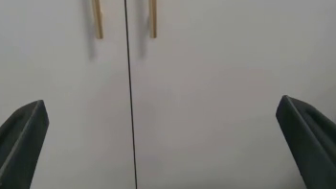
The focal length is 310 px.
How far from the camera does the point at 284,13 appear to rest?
19.50 inches

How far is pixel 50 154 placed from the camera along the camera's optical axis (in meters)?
0.60

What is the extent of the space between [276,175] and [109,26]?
469mm

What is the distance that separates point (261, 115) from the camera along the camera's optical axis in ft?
1.95

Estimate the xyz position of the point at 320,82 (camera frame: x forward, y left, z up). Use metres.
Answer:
(0.566, -0.262, 0.020)

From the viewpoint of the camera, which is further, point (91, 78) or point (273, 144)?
point (273, 144)

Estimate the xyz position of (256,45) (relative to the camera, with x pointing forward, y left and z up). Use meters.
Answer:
(0.519, -0.140, 0.076)

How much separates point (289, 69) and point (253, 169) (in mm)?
233

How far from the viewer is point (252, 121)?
23.62 inches

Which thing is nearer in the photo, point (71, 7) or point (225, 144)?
point (71, 7)

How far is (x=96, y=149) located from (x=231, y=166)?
0.28 meters

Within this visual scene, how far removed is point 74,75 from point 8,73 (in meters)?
0.11

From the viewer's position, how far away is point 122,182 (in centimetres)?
66.2

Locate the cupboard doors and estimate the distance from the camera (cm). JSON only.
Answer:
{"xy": [218, 62], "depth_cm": 52.8}

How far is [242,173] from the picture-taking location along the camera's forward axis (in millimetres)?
672

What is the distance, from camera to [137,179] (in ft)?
2.17

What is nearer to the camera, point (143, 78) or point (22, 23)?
point (22, 23)

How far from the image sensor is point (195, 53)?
51.6 cm
